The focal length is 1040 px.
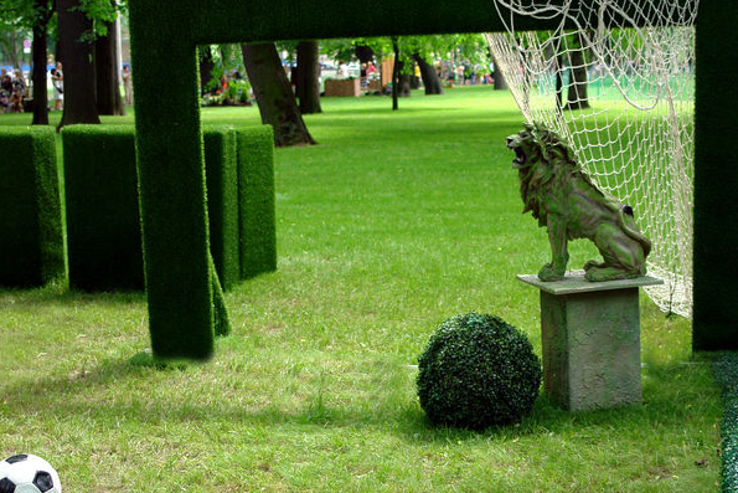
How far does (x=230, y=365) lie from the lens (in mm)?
7624

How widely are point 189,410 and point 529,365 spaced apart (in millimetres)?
2183

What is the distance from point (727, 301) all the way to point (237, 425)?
11.3 feet

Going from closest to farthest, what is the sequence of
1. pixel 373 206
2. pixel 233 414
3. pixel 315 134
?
pixel 233 414, pixel 373 206, pixel 315 134

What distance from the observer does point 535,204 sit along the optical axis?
660 cm

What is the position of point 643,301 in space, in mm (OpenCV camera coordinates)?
(2535, 503, 9517)

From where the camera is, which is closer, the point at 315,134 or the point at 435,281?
the point at 435,281

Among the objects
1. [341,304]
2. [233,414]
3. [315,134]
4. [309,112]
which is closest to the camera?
[233,414]

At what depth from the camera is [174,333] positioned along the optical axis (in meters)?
7.69

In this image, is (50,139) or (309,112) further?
(309,112)

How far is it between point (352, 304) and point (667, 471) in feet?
15.1

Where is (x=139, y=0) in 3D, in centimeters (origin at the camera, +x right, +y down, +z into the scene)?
(-159, -170, 740)

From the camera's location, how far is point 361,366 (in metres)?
7.53

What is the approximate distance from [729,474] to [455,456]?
144cm

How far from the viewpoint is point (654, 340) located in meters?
7.86

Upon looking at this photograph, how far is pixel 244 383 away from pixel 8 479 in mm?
2643

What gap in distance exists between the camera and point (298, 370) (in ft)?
24.6

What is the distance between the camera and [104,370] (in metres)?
7.60

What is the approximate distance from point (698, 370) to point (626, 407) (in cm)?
89

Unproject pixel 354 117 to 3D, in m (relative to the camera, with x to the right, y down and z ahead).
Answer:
(-0.51, -4.50, 36.72)

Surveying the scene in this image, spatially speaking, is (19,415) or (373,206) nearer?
(19,415)

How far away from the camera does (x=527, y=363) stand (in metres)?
6.00

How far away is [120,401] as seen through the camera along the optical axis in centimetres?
685
